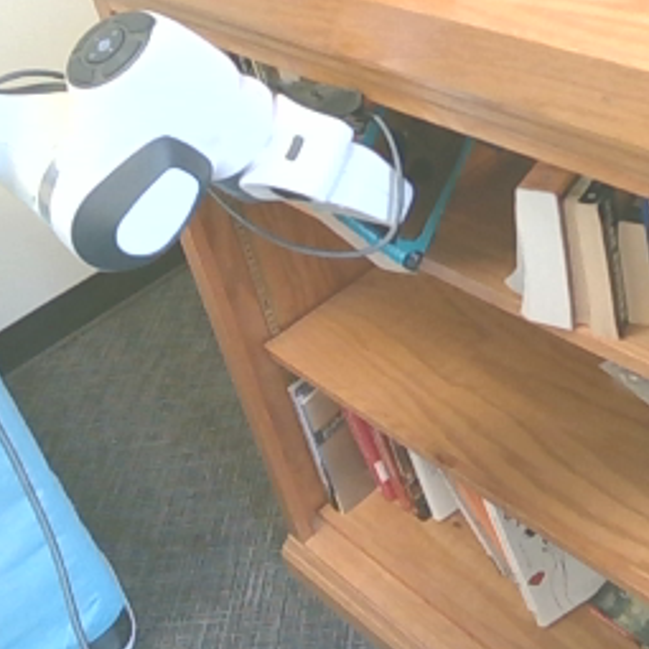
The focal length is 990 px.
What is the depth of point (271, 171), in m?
0.74
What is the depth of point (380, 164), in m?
0.77
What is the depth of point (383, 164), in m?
0.77
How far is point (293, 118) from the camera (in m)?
0.76
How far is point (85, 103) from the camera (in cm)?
65.7
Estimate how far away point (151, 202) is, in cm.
67.4
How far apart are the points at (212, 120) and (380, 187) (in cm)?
14.2
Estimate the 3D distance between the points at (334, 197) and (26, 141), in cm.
22.5
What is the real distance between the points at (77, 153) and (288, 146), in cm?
15.2
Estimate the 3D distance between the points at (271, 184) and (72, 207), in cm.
14.4
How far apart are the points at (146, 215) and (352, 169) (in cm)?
15.8
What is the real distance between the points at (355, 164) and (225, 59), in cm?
12.5
